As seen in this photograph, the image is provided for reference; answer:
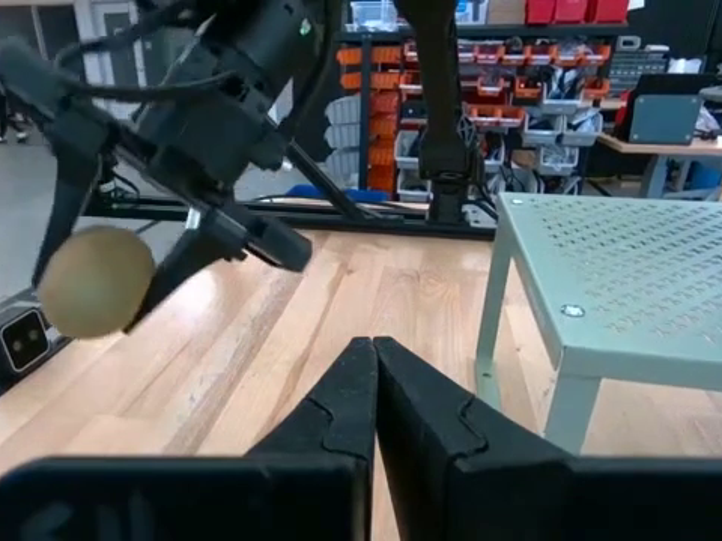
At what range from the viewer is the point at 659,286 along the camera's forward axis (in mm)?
232

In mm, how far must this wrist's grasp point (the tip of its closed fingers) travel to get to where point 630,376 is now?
122

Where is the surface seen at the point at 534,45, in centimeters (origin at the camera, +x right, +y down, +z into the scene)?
(74.7, -97.5, 216.8)

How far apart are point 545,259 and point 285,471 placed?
0.249 m

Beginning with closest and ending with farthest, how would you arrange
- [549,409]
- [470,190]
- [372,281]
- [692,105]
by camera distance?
[549,409], [372,281], [470,190], [692,105]

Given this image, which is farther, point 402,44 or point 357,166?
point 357,166

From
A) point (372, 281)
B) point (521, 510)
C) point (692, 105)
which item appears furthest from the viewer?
point (692, 105)

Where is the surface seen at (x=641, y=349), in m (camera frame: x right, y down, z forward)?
(0.100, 0.028, 0.182)

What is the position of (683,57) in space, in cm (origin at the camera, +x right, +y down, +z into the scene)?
(242.9, -161.1, 386.7)

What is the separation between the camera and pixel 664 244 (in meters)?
0.283

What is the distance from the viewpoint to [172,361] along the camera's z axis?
1.402 feet

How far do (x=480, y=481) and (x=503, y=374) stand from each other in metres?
0.399

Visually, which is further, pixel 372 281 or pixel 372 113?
pixel 372 113

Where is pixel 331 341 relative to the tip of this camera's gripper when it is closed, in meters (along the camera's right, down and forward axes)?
(-0.031, 0.049, 0.358)

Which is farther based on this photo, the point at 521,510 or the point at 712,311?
the point at 712,311

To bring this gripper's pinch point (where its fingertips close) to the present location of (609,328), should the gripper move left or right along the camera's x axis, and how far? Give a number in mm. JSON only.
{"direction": "right", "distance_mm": 95}

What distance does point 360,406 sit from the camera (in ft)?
0.234

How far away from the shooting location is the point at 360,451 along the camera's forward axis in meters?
0.059

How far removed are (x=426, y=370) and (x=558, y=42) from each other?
242.1 cm

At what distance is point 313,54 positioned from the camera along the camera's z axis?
292 millimetres

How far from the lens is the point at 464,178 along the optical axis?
0.725 m

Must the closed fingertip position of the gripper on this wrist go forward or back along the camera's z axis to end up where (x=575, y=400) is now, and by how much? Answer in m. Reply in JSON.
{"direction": "forward", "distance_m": 0.083}

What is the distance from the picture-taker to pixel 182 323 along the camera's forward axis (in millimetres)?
490

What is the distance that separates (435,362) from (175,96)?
31.0 centimetres

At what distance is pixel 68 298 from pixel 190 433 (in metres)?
0.157

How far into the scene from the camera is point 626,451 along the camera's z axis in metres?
0.349

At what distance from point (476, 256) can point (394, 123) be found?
2.170 metres
